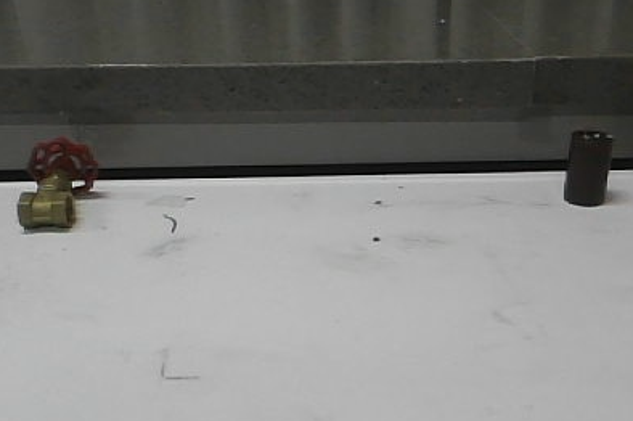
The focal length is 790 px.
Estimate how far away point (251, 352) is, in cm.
42.6
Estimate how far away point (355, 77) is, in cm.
62.2
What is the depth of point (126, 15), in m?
1.298
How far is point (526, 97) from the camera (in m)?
0.625
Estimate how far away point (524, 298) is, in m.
0.472
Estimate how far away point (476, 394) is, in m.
0.387
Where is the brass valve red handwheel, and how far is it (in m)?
(65, 171), 0.602 m
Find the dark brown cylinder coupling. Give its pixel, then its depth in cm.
(587, 171), 57.8 cm
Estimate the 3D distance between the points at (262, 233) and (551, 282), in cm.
20.1
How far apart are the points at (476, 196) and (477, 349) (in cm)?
21.5
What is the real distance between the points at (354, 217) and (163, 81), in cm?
18.7
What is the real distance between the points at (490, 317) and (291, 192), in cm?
23.4
